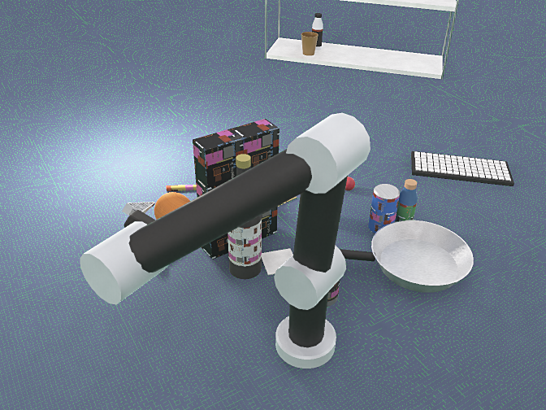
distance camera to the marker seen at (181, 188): 154 cm
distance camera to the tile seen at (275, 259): 131 cm
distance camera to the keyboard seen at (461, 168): 164 cm
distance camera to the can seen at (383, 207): 134 cm
